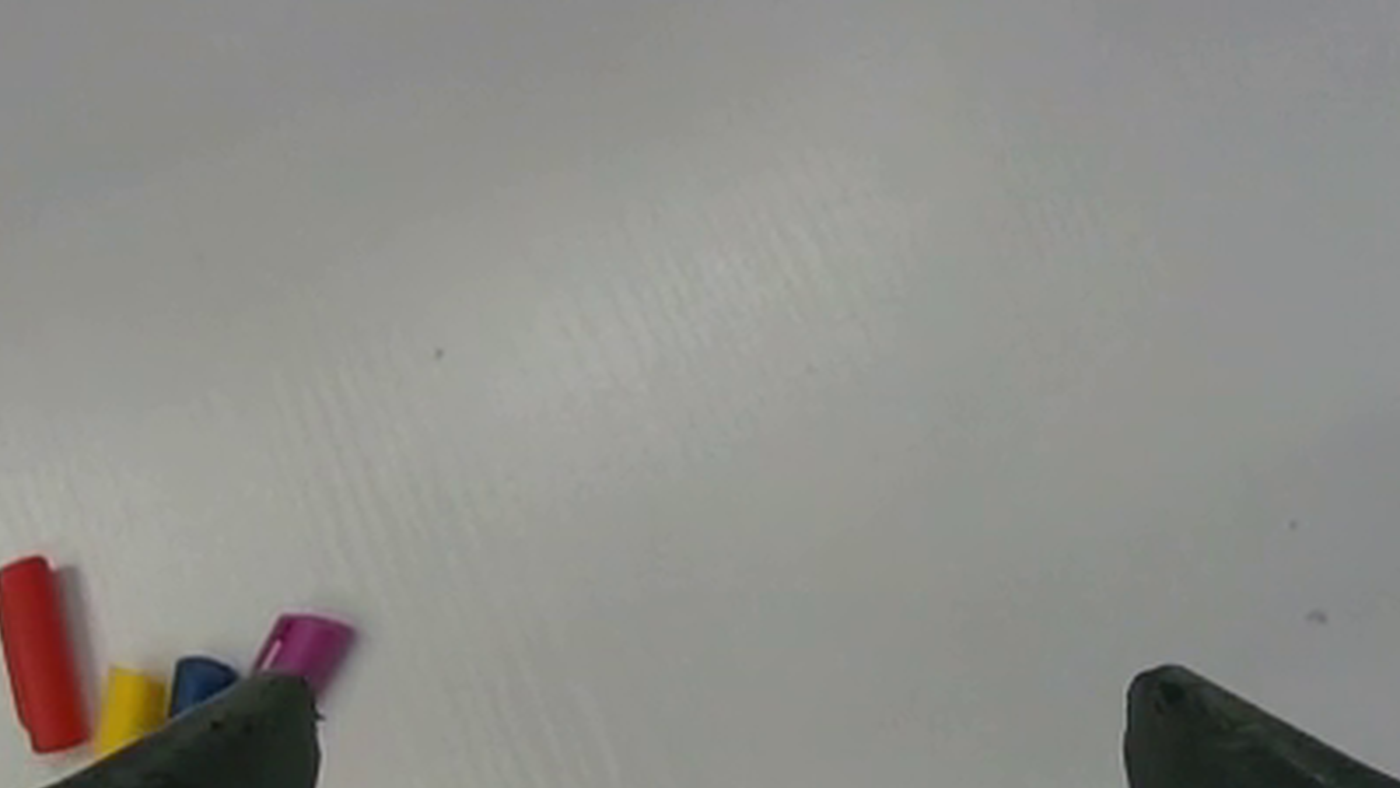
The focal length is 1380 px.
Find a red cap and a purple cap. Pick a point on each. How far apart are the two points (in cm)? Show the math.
Red cap: at (29, 621), depth ~ 29.3 cm
Purple cap: at (302, 642), depth ~ 29.2 cm
Difference in the image plane ~ 5.9 cm
Depth difference = 29.3 - 29.2 = 0.1 cm
Distance = sqrt(difference in the image plane**2 + depth difference**2) = sqrt(5.9**2 + 0.1**2) = 5.9 cm
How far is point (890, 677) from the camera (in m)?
0.29
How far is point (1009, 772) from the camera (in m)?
0.29
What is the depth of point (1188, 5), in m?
0.32
